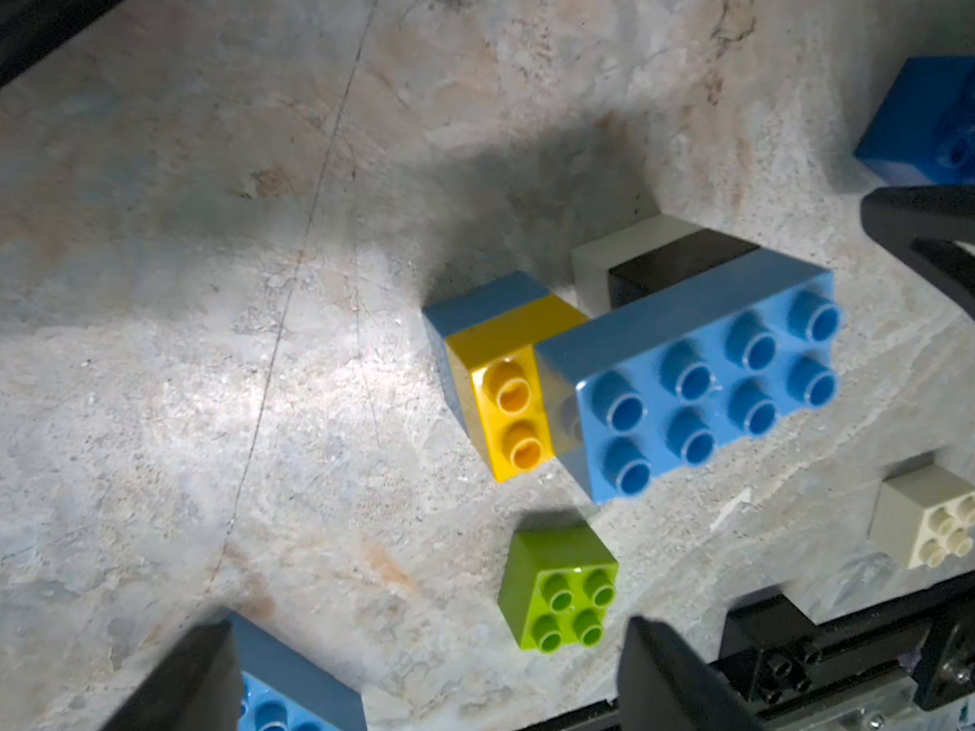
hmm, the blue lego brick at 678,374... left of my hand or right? right
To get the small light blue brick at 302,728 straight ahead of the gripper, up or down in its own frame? down
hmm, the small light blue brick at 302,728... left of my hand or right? left
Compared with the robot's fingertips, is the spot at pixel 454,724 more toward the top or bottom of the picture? bottom
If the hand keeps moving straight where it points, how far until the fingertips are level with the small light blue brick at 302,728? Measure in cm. 4.3
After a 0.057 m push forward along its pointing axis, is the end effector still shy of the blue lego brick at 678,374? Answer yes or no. no
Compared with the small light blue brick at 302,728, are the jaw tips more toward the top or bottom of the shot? top
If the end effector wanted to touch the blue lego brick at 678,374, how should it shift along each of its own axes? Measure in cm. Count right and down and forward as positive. 5.2, -2.6, 3.9
